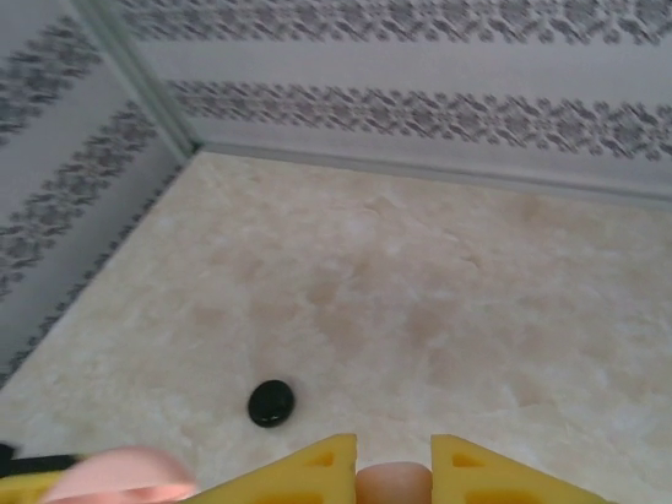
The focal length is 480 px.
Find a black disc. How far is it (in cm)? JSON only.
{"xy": [271, 404], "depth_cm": 48.0}
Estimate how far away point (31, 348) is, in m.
0.688
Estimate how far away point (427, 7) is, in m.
0.490
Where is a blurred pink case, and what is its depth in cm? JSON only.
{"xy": [112, 496], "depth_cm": 15.8}
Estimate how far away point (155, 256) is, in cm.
67.5
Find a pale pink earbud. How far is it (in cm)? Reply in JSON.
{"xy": [395, 496], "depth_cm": 8.8}
